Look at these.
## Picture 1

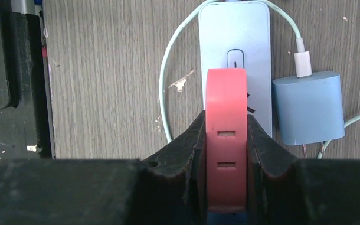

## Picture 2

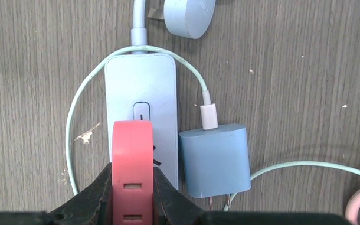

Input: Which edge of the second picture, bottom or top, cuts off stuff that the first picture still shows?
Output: bottom
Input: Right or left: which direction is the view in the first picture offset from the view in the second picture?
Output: left
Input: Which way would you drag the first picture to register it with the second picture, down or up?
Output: down
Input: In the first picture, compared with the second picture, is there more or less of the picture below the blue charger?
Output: more
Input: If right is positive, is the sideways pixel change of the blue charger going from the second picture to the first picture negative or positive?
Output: positive
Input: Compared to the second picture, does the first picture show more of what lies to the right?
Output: no
